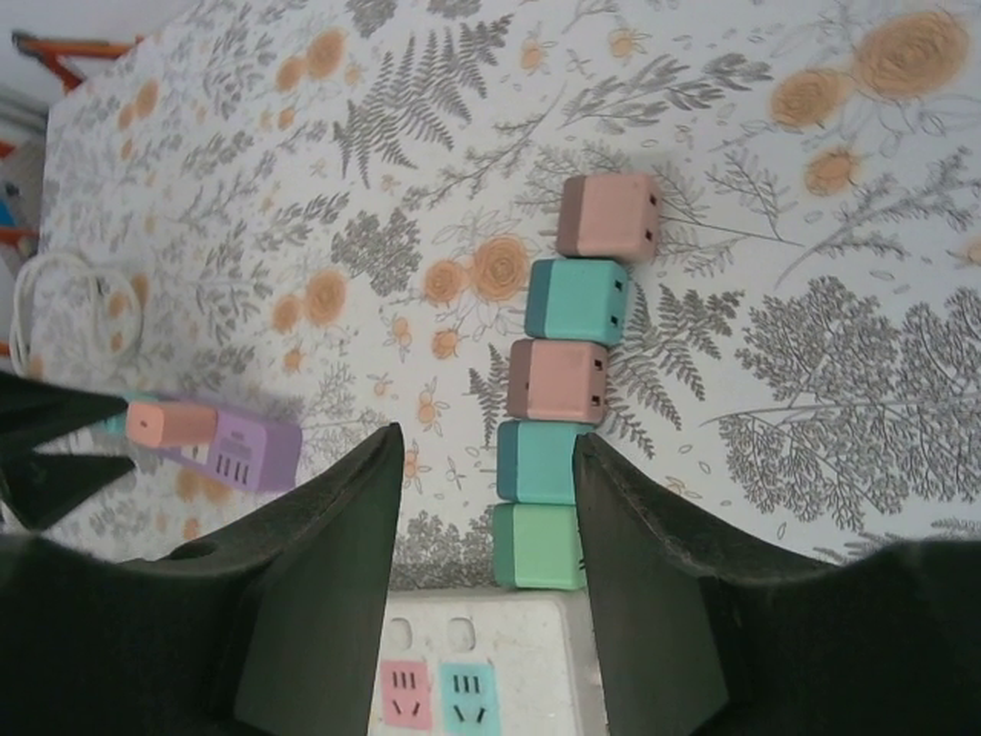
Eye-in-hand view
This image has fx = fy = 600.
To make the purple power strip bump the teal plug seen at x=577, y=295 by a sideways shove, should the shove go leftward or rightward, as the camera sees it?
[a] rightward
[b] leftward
a
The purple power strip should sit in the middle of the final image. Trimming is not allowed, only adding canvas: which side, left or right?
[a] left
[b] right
a
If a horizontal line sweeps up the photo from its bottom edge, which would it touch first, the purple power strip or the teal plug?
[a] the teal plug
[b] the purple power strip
b
